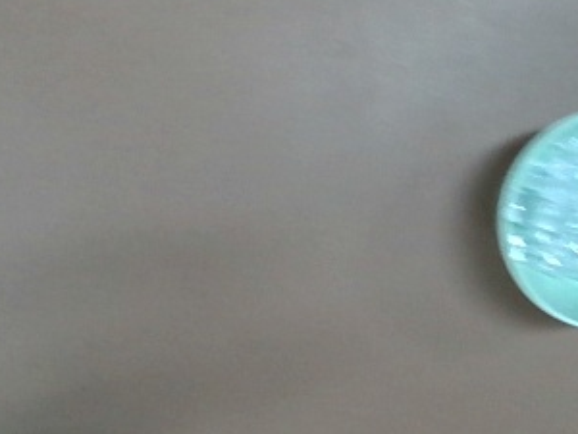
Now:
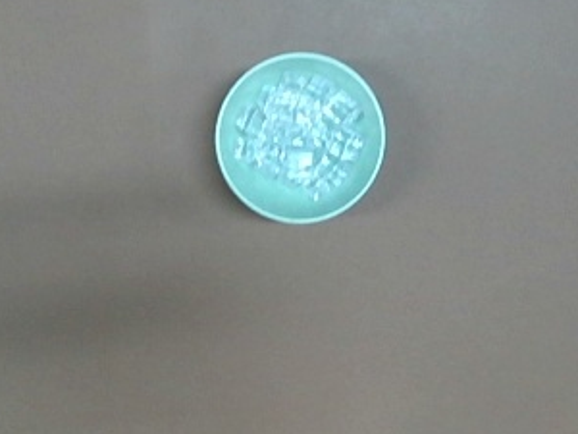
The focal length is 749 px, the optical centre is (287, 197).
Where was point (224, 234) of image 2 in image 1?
[507, 356]
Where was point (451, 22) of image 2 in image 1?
out of view
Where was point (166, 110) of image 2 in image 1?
[409, 218]
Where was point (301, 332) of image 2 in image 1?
out of view
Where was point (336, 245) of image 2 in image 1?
out of view
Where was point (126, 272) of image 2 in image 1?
[393, 430]
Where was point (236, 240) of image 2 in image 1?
[523, 360]
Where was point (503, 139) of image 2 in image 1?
out of view
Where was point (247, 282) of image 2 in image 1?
[547, 410]
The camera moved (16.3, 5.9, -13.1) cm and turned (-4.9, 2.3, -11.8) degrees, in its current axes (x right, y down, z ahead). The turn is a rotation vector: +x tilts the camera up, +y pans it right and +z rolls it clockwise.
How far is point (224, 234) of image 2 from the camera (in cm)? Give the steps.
In image 1: (507, 356)
Lens distortion: small
Without the rotation = (507, 356) rotated by (4.9, -2.3, 11.8) degrees = (442, 327)
Shift in x = 442 - 224 = 218 px
Pixels from centre = 442 - 287 = 155 px
Depth = (focal length × move right - pixels from centre × move ahead) / shift = (749 × 16.3 - 155 × (-13.1)) / 218 = (12208.7 - (-2030.5)) / 218 = 14239.2 / 218 = 65.3 cm
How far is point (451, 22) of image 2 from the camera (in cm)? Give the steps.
In image 1: out of view, so can't triangulate
Depth by eye ≈ 63.0 cm
